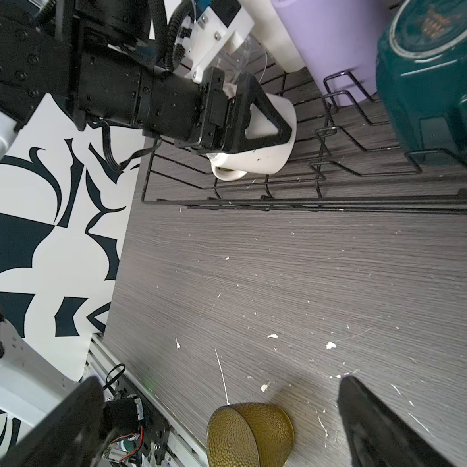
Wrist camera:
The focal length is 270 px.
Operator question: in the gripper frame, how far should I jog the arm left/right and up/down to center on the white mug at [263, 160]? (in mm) 41 mm right; 26 mm up.
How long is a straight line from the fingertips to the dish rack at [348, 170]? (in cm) 26.5 cm.
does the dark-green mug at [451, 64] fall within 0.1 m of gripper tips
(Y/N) N.
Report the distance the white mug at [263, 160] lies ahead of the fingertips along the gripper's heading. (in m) 0.238 m.
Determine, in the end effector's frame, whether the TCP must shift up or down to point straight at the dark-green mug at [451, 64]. Up.
